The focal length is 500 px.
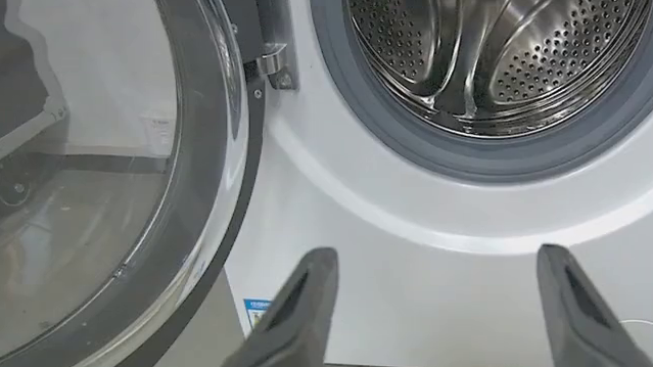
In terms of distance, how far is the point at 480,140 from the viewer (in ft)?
1.659

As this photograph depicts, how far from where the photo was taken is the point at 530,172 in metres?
0.483

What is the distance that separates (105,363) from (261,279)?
1.017 feet

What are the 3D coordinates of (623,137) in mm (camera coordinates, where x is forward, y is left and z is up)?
(438, -282, 47)

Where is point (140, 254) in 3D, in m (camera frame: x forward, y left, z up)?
(0.388, 0.128, -0.051)

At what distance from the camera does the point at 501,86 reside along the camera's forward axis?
0.508 m

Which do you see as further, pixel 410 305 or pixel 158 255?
pixel 410 305

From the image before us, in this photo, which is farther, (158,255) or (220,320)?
(220,320)

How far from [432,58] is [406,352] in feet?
1.190

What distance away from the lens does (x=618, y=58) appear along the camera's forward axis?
17.04 inches

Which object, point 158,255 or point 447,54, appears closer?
point 158,255

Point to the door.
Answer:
(6,163)

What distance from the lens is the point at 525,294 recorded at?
1.749 ft

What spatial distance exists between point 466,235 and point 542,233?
3.27 inches

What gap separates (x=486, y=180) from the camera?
0.502 metres

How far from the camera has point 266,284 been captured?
618mm

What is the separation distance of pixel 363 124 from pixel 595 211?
257 millimetres

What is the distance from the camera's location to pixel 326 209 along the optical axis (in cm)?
54.4
